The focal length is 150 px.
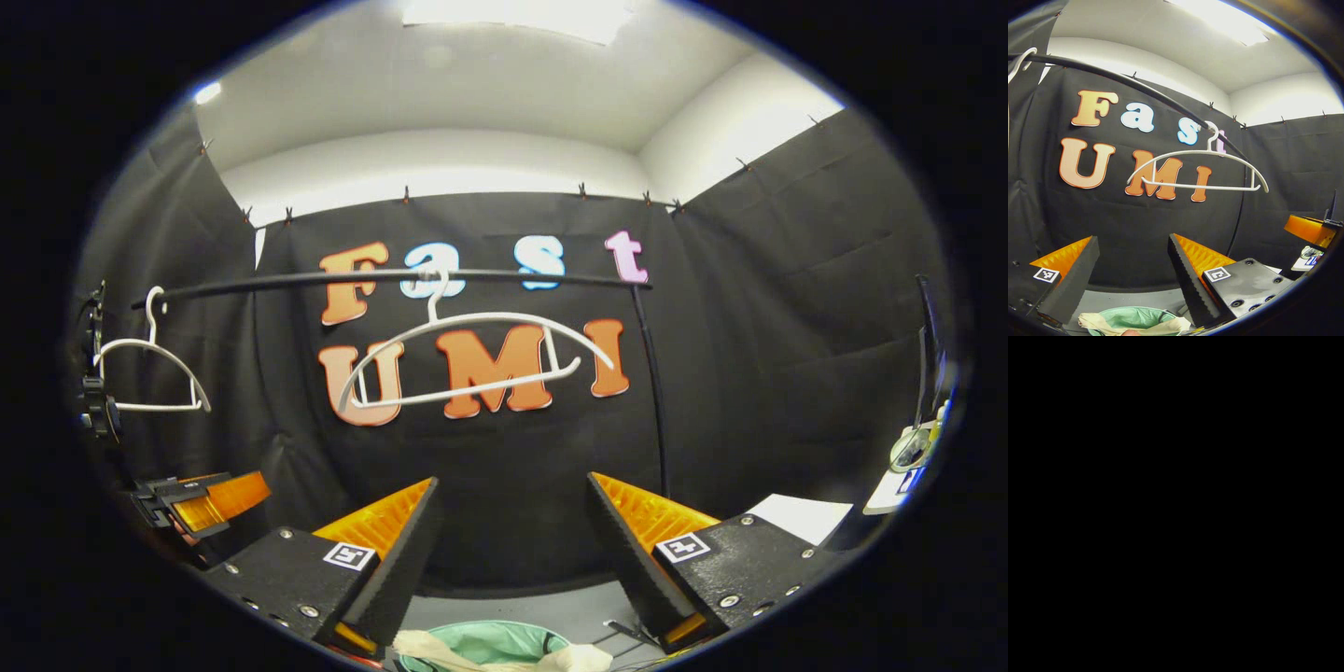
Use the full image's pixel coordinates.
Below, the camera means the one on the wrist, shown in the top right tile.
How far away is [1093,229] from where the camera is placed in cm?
67.8

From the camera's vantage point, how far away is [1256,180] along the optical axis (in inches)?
43.28

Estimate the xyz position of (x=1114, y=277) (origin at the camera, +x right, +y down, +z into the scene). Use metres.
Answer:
(-0.344, 0.866, 0.703)

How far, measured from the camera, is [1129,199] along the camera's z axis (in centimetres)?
78.7

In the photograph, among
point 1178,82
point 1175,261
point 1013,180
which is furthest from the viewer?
point 1178,82

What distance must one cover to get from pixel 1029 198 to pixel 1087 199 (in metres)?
0.372

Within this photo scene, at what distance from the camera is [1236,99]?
2232 millimetres

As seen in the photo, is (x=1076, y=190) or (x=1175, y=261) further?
(x=1076, y=190)

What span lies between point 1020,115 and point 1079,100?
410mm

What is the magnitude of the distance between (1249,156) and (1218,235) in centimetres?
79.4

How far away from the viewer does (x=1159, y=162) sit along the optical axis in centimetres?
89.3

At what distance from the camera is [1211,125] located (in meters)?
0.401

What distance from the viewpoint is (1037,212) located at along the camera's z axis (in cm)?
54.6

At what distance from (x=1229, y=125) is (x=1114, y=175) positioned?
110.6 cm

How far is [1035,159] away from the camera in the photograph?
22.29 inches

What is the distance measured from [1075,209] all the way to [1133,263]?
553mm

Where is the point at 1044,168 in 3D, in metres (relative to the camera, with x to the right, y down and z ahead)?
(-0.730, -0.002, 0.603)

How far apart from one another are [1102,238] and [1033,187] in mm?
536

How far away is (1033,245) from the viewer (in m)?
0.463

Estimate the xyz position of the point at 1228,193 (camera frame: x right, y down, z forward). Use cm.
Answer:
(43.0, 22.4, 113.1)

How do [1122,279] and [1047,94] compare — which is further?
[1122,279]

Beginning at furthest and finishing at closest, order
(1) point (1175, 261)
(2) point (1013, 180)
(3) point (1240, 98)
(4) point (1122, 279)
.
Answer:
1. (3) point (1240, 98)
2. (4) point (1122, 279)
3. (2) point (1013, 180)
4. (1) point (1175, 261)
